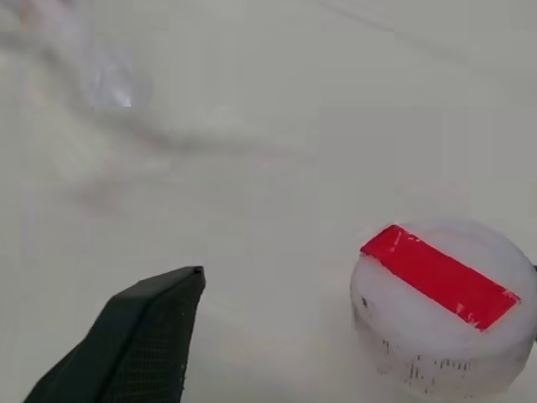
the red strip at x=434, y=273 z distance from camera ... 8.4 centimetres
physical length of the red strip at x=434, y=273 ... 2.8 centimetres
